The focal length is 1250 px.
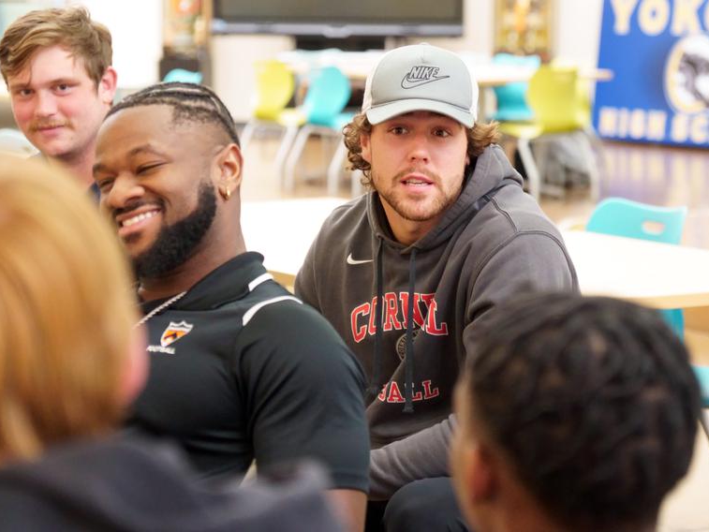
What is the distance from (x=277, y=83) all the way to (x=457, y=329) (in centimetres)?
834

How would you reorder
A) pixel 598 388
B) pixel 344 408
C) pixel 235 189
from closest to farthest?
pixel 598 388 → pixel 344 408 → pixel 235 189

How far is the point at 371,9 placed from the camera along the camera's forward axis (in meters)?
14.7

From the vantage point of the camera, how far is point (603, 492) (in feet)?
3.55

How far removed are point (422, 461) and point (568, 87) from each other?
287 inches

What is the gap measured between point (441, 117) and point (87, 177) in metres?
1.00

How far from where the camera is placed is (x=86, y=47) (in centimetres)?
313

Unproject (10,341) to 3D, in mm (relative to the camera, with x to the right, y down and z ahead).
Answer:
(-221, 48, 809)

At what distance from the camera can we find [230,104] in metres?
15.0

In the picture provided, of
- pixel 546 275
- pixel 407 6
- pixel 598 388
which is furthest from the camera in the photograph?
pixel 407 6

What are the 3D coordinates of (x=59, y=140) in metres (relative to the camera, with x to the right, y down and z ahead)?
(-0.72, -0.31, 3.09)

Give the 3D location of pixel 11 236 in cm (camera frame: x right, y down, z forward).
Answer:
(-22, -2, 83)

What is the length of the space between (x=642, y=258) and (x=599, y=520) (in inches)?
93.2

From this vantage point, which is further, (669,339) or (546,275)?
(546,275)

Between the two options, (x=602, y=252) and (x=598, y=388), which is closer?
(x=598, y=388)

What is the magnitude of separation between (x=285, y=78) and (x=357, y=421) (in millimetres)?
9076

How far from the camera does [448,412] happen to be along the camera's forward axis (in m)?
2.43

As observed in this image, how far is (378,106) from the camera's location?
2.64 metres

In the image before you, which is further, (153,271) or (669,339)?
(153,271)

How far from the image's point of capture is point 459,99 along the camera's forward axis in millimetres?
2588

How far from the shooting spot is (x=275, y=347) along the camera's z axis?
5.49 feet

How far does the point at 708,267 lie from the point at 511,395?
2279 millimetres

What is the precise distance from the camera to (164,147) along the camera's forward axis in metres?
1.87
